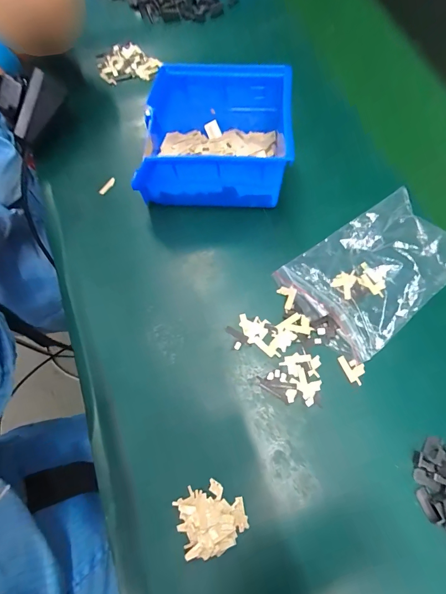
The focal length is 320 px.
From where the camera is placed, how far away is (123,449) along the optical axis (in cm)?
24.0

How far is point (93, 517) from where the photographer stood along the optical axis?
27.8 cm

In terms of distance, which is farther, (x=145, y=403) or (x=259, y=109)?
(x=259, y=109)

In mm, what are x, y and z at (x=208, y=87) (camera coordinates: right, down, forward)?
(-11, -195, 308)

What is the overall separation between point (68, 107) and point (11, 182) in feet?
0.331

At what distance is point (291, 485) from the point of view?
0.737 ft

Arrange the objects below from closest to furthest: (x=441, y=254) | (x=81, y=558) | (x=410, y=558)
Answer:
(x=410, y=558) < (x=81, y=558) < (x=441, y=254)

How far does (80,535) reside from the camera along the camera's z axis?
26.3 cm

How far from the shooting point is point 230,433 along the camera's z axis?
24.3 cm

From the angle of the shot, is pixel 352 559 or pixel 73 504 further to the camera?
pixel 73 504

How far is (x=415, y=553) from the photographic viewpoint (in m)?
0.209

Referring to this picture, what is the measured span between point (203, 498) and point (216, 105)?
349mm

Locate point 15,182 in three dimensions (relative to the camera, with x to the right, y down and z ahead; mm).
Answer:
(-211, -117, 348)

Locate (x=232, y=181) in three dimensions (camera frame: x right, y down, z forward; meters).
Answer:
(0.011, -0.101, 0.286)

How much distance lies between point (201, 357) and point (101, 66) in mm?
385

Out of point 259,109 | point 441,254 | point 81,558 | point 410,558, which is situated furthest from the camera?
point 259,109

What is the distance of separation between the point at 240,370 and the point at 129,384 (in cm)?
9.1

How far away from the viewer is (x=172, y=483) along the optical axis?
0.756 ft

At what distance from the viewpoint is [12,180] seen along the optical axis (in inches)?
13.48

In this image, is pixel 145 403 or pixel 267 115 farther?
pixel 267 115

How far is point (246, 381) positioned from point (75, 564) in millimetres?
200

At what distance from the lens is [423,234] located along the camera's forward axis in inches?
11.52

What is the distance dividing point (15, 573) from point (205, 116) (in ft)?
1.333
